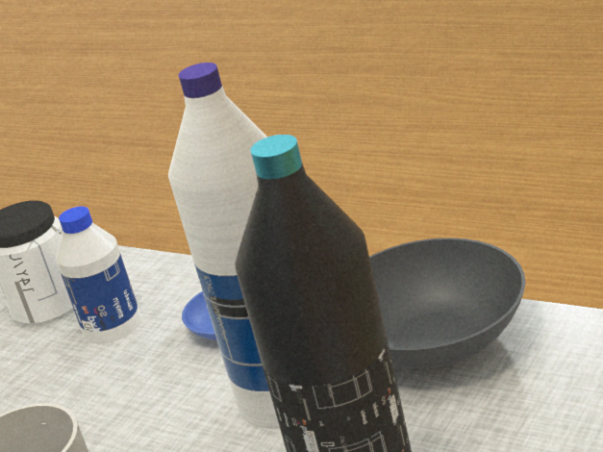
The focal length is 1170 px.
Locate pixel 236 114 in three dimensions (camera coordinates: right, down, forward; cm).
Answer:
(-5.0, -8.4, 88.8)

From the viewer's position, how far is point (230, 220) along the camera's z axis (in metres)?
0.89

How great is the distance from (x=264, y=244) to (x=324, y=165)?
224.2 cm

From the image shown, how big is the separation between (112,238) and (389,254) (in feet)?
0.89

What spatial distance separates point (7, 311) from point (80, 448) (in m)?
0.43

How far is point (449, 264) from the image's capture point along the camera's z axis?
43.13 inches

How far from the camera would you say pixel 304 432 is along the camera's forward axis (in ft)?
2.61

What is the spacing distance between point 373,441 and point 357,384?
5.1 centimetres

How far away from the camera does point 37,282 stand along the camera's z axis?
119.2 cm

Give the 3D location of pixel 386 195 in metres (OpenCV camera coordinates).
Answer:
(0.200, -0.072, 2.766)

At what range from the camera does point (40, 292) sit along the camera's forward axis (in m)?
1.20

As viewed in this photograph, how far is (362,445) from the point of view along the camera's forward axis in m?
0.80

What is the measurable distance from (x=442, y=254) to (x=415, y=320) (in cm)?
6.9

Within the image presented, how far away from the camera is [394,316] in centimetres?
108.5

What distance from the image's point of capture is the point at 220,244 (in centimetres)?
90.4

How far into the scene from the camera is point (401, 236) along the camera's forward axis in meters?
2.59

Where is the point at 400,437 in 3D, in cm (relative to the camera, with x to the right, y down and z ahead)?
(6.9, 14.7, 82.3)
